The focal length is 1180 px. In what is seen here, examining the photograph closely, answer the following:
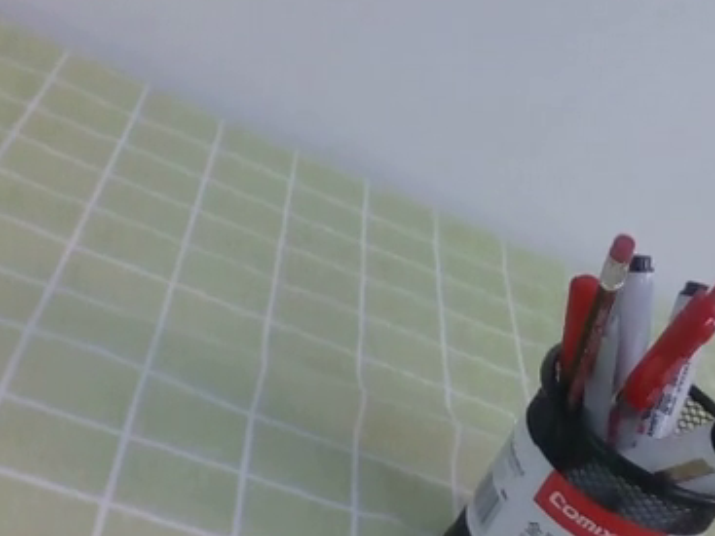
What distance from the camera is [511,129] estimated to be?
73.5 centimetres

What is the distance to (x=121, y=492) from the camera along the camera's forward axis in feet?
1.412

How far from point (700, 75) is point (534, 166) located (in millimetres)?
112

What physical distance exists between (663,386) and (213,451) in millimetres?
180

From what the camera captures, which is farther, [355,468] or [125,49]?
[125,49]

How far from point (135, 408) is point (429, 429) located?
0.144 m

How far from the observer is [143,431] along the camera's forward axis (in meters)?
0.464

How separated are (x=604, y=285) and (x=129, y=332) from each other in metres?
0.215

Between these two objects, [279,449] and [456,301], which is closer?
[279,449]

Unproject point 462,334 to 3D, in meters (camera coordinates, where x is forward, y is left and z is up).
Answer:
(0.637, -0.057, -0.036)

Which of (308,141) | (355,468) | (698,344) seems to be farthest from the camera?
(308,141)

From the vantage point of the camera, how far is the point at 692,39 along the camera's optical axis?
70.0cm

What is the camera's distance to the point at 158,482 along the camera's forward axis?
1.452 feet

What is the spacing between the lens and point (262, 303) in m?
0.579

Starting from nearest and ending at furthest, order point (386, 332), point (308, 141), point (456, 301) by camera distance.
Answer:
point (386, 332) → point (456, 301) → point (308, 141)

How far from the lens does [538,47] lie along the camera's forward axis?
27.87 inches

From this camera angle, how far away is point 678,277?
779 mm

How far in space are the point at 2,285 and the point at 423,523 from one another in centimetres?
20.3

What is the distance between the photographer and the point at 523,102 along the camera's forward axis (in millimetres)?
725

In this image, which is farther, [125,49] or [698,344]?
[125,49]

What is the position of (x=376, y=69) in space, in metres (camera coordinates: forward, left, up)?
(0.721, -0.012, 0.119)

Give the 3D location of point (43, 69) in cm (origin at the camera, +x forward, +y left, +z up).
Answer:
(69.3, 17.7, 11.2)

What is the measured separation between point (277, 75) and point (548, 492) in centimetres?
38.4
